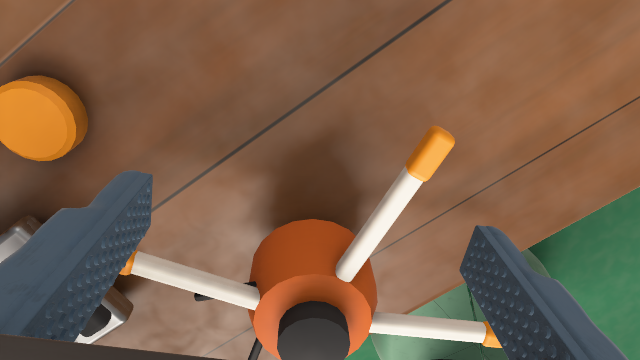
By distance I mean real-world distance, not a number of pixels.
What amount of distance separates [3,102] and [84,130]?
1.93 inches

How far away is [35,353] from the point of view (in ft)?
0.187

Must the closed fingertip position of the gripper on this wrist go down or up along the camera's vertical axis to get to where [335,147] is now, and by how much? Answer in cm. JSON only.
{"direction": "up", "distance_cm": 4.0}

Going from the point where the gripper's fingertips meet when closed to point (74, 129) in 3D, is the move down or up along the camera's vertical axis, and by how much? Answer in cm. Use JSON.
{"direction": "up", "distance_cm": 5.0}

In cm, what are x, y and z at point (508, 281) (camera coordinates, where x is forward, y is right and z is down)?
(12.8, 5.5, 3.0)

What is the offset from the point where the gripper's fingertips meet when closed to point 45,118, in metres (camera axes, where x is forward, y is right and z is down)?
(0.136, -0.180, -0.056)

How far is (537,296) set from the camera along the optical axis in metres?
0.118

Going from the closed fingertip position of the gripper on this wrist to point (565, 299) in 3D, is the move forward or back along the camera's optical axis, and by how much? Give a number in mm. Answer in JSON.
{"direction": "back", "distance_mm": 34}

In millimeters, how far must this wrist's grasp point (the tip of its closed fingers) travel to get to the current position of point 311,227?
149

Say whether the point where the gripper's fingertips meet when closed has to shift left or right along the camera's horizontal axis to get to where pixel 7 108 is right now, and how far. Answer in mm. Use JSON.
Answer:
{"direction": "left", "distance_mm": 202}

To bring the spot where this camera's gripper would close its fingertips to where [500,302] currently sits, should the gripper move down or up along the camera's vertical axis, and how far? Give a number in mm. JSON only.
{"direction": "down", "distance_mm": 21}

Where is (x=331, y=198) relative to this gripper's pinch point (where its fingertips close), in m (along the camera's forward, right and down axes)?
(0.193, 0.011, -0.001)

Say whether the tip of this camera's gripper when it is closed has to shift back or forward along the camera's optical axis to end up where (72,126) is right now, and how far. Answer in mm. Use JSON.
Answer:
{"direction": "forward", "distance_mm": 141}

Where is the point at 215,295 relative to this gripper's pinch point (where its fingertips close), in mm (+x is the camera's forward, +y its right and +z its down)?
(115, -63, 55)

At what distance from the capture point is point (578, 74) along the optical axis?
1.022 feet

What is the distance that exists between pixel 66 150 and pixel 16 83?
0.166ft

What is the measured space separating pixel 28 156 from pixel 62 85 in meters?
0.054

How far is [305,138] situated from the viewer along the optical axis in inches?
12.73

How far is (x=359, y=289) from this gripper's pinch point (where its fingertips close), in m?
0.133

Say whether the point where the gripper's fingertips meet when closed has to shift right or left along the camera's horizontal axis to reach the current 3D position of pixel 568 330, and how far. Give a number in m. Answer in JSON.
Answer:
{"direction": "right", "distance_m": 0.062}
